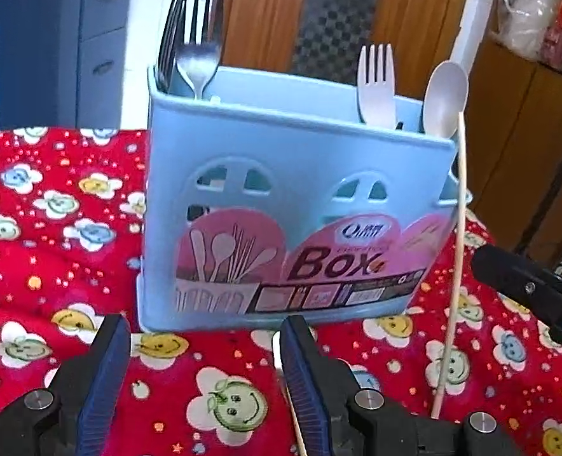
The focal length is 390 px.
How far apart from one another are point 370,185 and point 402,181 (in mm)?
20

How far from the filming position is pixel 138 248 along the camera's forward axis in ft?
0.877

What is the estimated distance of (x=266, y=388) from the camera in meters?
0.190

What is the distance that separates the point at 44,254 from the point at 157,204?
0.124 meters

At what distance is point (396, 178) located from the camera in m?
0.183

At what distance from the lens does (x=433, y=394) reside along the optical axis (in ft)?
0.720

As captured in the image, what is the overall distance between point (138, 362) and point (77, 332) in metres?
0.048

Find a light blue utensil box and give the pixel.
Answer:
(293,232)

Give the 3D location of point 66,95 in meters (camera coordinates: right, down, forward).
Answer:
(-0.553, -0.355, 0.880)

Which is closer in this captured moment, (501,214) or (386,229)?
(386,229)

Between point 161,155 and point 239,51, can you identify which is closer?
point 161,155

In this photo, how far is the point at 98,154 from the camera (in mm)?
347

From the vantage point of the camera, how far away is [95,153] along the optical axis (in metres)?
0.347

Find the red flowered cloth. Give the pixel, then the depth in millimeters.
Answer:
(13,295), 200 millimeters

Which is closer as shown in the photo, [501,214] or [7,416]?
[7,416]

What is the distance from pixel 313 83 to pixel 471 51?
1316 mm

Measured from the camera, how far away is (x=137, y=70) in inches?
51.18

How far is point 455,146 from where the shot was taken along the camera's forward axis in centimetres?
18.4

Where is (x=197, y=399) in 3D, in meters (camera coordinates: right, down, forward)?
(-0.037, 0.083, 0.173)
